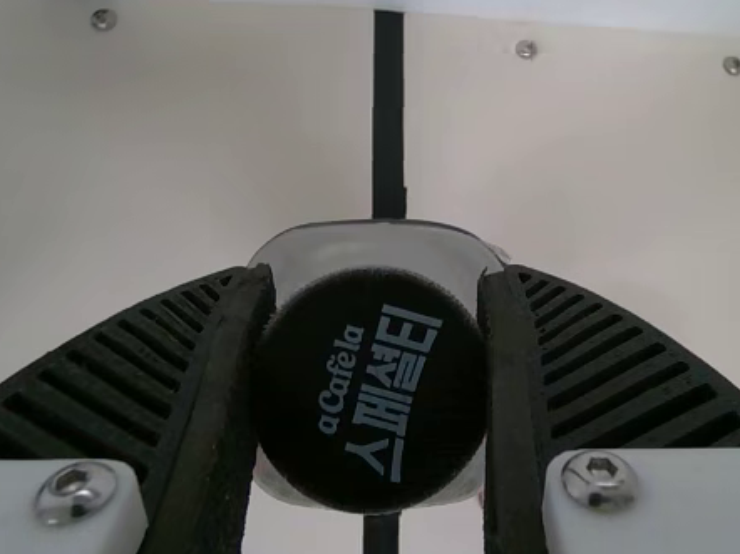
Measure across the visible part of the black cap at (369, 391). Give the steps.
Actual size ≈ 3.6 cm
Edges: (369, 270), (369, 512)
Size in pixels = 512 − 270 = 242 px
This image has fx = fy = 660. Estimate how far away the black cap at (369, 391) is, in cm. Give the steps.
Distance = focal length × actual size ÷ size in pixels = 660 × 3.6 ÷ 242 = 9.8 cm
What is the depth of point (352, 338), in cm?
9.7
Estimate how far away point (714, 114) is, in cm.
42.4
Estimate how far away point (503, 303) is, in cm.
10.4
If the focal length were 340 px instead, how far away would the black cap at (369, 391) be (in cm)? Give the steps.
Distance = focal length × actual size ÷ size in pixels = 340 × 3.6 ÷ 242 = 5.1 cm
